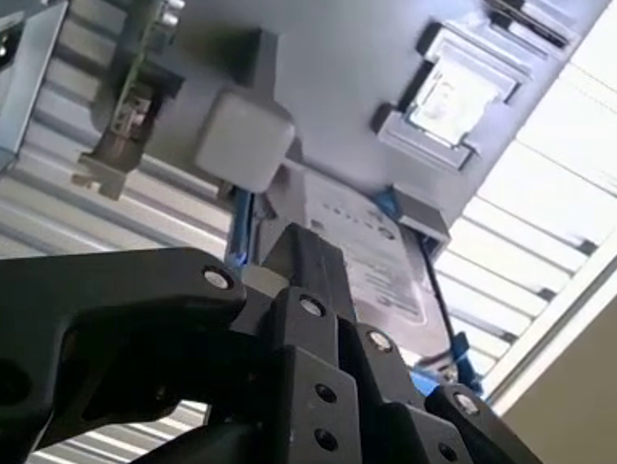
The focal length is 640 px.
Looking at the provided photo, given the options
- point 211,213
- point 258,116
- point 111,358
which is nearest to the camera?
point 111,358

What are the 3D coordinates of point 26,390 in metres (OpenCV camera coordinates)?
(-0.031, 0.018, 0.069)

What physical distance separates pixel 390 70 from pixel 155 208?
159mm

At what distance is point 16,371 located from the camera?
0.230 ft

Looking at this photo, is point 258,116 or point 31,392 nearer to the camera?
point 31,392

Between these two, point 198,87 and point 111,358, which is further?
point 198,87

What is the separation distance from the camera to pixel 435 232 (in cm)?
35.1

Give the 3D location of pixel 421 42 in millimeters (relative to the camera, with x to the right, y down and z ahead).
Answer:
(58, -98, 340)

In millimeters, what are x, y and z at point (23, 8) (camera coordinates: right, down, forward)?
(-115, -89, 257)

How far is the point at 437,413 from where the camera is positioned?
112 mm

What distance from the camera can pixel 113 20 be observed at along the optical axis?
33.6 centimetres

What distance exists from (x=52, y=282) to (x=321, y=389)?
0.04m

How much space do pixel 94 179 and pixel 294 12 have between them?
147 mm

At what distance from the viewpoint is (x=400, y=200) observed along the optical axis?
363 mm

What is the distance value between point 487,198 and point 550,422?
1.36 metres

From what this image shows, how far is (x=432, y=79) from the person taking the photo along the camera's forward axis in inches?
13.30

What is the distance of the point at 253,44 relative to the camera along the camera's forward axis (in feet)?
1.10

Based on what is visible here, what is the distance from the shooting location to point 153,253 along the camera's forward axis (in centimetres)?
10.7

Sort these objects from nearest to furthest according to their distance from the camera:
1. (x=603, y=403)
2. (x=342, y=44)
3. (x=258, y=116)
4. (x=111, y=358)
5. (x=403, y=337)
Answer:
(x=111, y=358), (x=258, y=116), (x=403, y=337), (x=342, y=44), (x=603, y=403)

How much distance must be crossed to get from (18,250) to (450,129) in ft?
0.89

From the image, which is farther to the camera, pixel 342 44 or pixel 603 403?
pixel 603 403

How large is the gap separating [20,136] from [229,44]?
0.422 feet

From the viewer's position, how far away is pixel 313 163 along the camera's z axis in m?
0.37
